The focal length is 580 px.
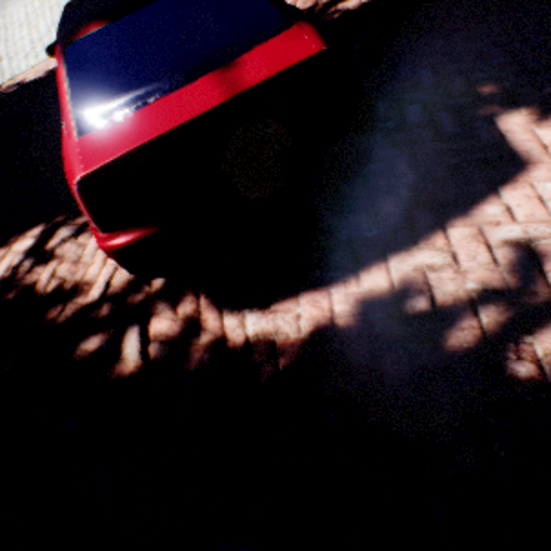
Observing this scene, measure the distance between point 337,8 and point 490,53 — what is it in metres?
2.69

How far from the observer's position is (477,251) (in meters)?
3.14

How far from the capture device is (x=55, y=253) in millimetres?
5061

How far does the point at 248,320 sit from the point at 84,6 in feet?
8.46

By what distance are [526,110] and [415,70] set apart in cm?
116

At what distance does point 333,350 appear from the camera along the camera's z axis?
315cm

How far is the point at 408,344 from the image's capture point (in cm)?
298

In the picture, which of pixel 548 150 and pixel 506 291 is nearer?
pixel 506 291

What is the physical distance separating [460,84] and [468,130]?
0.57 m

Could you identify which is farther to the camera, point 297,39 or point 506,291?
point 297,39

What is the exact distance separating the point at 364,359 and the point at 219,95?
1579 mm

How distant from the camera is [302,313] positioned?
3.40 metres

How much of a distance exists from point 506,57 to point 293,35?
1.89 metres

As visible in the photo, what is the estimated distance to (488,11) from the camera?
4.67 m

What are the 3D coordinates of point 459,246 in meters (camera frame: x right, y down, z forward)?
(1.03, -0.17, 3.22)

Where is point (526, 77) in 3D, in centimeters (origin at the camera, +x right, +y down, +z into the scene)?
(179, -141, 388)

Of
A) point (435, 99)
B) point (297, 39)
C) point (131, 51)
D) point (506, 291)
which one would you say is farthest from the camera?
point (435, 99)

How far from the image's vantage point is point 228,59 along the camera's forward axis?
328 centimetres

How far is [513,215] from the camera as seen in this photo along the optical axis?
3.19m

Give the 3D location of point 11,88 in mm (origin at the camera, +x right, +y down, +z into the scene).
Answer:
(-4538, -3252, 9849)

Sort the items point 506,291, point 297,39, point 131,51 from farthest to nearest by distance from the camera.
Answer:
1. point 131,51
2. point 297,39
3. point 506,291

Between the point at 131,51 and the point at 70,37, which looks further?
the point at 70,37

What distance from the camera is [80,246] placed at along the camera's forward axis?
4.95 metres
